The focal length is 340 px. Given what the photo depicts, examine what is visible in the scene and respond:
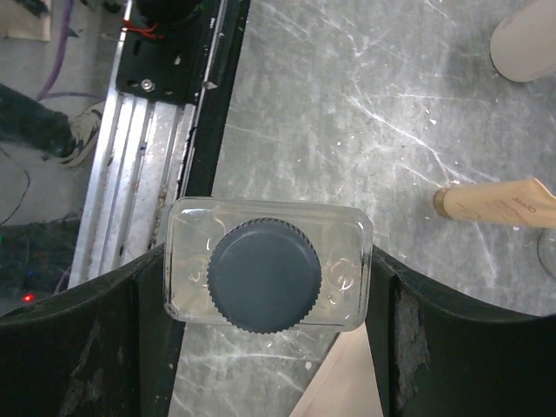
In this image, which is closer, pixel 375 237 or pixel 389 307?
pixel 389 307

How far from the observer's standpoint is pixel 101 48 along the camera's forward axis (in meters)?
1.100

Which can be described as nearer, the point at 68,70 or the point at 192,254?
the point at 192,254

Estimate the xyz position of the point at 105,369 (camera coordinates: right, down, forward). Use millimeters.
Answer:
(-41, 37, 77)

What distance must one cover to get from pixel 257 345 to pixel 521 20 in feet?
1.313

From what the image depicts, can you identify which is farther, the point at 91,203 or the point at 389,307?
the point at 91,203

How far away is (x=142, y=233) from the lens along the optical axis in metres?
0.348

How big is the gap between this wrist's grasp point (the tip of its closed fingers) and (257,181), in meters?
0.207

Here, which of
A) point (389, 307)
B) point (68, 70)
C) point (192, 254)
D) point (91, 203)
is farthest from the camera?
point (68, 70)

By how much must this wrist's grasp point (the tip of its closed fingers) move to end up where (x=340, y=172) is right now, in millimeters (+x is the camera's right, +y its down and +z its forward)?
(60, -51, 204)

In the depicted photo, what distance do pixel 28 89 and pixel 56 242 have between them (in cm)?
62.9

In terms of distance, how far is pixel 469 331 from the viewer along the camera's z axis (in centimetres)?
6.2

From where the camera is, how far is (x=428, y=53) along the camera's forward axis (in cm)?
35.3

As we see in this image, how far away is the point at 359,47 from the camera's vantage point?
13.79 inches

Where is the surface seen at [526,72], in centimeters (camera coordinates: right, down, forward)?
(23.9, -13.2, 33.3)

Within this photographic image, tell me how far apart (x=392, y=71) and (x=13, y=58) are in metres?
1.270

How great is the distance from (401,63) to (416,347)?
33.6 centimetres

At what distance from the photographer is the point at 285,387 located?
357mm

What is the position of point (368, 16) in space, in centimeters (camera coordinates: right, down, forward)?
(8.7, -19.5, 35.0)

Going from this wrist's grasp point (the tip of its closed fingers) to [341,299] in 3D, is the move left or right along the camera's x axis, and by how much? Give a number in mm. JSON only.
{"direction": "right", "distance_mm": 24}

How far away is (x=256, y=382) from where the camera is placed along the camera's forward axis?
0.356 metres

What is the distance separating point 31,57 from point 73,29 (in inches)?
6.36

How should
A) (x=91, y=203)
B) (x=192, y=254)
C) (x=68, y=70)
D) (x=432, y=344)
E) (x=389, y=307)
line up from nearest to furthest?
(x=432, y=344) < (x=389, y=307) < (x=192, y=254) < (x=91, y=203) < (x=68, y=70)

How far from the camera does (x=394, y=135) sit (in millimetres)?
354

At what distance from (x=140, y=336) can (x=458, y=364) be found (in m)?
0.081

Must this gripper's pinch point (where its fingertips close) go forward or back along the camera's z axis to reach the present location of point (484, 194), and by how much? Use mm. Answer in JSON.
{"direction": "forward", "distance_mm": 119}

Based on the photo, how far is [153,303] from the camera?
4.16 inches
